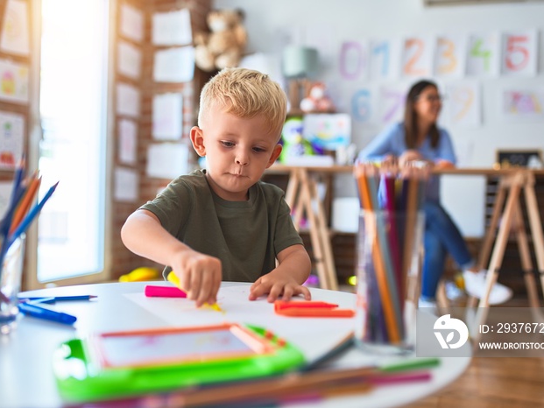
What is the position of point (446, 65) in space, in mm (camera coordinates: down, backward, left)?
(-956, -3957, -1201)

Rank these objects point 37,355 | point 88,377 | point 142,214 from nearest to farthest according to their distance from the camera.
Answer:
point 88,377 → point 37,355 → point 142,214

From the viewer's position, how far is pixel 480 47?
3.91m

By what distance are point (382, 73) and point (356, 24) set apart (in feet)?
1.31

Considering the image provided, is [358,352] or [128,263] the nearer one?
[358,352]

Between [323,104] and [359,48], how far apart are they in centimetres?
54

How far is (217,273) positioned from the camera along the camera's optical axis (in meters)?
0.65

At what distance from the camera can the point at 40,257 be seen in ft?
10.3

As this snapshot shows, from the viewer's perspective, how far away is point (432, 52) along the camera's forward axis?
3.97m

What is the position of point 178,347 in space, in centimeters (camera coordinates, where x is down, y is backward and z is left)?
(12, -50, 8)

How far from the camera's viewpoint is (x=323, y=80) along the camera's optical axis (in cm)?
415

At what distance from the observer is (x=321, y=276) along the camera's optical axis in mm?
2855

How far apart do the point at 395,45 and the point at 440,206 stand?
1681mm

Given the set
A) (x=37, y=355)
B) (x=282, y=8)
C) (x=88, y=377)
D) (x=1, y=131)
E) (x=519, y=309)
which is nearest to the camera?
(x=88, y=377)

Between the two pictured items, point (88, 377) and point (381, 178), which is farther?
point (381, 178)

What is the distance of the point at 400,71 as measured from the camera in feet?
13.2

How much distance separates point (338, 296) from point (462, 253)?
214 cm

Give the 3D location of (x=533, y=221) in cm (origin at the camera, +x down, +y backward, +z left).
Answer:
(7, -229, -104)

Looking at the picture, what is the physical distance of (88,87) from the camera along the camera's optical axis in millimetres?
3517

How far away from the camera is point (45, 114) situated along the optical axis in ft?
10.2

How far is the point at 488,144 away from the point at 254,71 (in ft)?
10.4

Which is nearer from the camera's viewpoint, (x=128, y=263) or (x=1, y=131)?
(x=1, y=131)
